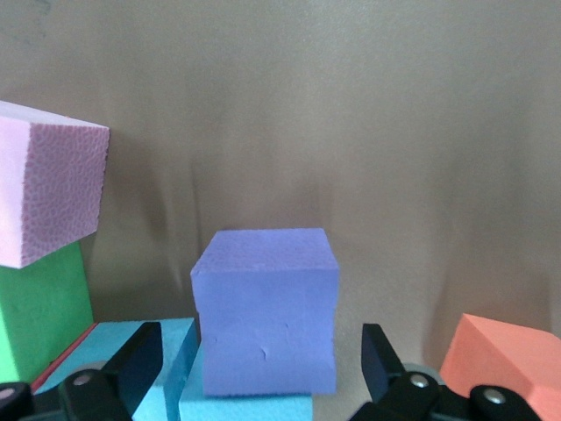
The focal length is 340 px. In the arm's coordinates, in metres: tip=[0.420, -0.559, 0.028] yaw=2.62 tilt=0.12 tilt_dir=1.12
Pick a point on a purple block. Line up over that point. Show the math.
Purple block: pixel (265, 310)
Where the gripper would land: (261, 342)
Error right in the picture ~ 0.004 m
Error up in the picture ~ 0.029 m
Picture right, in the arm's axes = (cos(yaw), sin(yaw)) = (cos(2.62), sin(2.62)) = (-0.867, 0.498)
Picture up, in the arm's axes = (-sin(yaw), cos(yaw)) = (-0.498, -0.867)
Move = error right * picture right + error up * picture up = 0.004 * (-0.867, 0.498) + 0.029 * (-0.498, -0.867) = (-0.018, -0.023) m
Target = tip + move = (0.420, -0.559) + (-0.018, -0.023) = (0.402, -0.582) m
Distance to move = sqrt((-0.018)**2 + (-0.023)**2) = 0.029 m
Already lined up (within 0.02 m)? 0.029 >= 0.02, so no
